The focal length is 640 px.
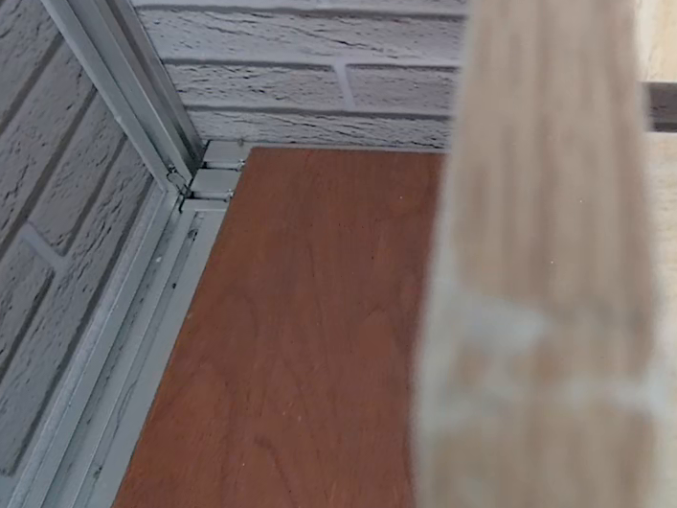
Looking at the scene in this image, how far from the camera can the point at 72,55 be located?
482 millimetres

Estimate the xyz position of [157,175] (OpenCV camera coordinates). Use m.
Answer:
(-0.135, -0.063, 0.576)

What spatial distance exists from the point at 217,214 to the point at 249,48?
0.129m

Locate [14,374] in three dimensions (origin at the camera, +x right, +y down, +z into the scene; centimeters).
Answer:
(-18.6, 6.3, 48.7)

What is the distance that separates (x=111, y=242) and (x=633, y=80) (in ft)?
1.739

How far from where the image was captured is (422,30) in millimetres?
440

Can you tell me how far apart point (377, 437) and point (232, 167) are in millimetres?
262

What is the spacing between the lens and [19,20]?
43.9 centimetres

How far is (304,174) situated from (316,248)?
0.064m

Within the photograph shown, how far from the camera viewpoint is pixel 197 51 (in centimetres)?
51.9

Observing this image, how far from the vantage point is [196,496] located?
42.5cm

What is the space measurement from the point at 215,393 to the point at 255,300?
0.059 metres

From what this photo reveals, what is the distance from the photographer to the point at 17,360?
19.20 inches

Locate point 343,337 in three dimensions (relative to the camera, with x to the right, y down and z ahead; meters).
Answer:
(0.008, 0.048, 0.446)

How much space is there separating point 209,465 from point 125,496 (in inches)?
1.81

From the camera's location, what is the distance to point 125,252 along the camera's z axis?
22.14 inches

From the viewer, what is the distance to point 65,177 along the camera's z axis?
1.637ft

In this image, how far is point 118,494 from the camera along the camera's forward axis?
1.448 feet
